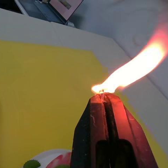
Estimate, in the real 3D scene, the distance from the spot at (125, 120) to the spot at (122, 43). About 797 millimeters.
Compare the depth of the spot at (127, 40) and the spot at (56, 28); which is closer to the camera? The spot at (56, 28).
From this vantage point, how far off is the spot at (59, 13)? About 1087 millimeters.
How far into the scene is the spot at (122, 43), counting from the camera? About 795 millimeters.
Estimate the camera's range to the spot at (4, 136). About 198 millimeters.
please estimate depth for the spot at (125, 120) About 67 millimeters.
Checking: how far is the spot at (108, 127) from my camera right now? About 68 millimeters.
